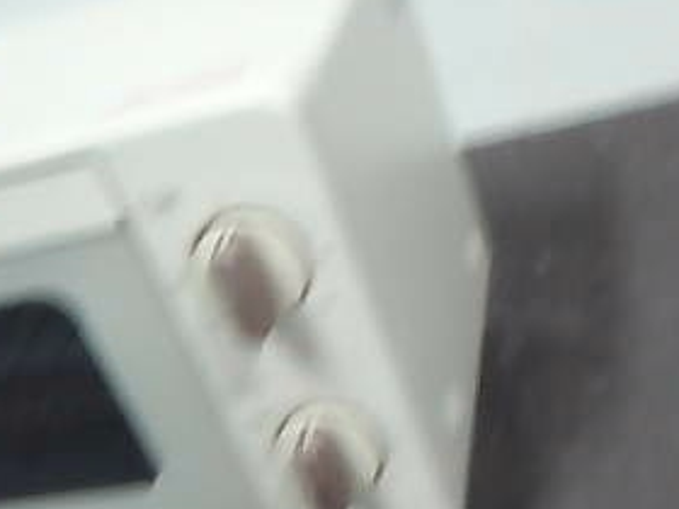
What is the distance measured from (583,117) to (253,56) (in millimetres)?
446

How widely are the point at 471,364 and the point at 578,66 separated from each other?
35.2cm

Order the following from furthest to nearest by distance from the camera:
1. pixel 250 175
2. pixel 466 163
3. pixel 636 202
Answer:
pixel 466 163 > pixel 636 202 > pixel 250 175

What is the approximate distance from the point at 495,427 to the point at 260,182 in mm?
207

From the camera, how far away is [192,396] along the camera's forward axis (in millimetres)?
361

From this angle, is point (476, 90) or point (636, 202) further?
point (476, 90)

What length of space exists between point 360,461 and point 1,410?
0.130 metres

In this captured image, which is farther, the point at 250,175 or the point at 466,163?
the point at 466,163

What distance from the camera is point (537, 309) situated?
21.52 inches

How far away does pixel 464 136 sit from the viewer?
765 mm

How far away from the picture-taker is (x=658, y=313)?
511mm

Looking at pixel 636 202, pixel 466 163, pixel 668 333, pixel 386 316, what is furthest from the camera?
pixel 466 163

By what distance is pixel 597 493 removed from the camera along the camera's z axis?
418 mm

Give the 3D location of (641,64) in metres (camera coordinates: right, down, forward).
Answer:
(0.195, -0.122, 0.729)

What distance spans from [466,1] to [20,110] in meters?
0.421

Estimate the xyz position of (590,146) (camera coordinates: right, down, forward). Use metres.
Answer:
(0.156, -0.067, 0.695)

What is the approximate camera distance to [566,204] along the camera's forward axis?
2.083 ft

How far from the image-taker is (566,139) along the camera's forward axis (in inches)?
28.12

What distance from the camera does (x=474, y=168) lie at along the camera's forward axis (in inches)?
28.33

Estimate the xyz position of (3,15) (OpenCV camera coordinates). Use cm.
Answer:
(-23.3, -16.5, 76.5)

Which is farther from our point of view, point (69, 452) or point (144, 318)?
point (69, 452)

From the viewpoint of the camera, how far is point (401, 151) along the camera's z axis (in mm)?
399

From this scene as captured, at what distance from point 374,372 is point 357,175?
0.061m
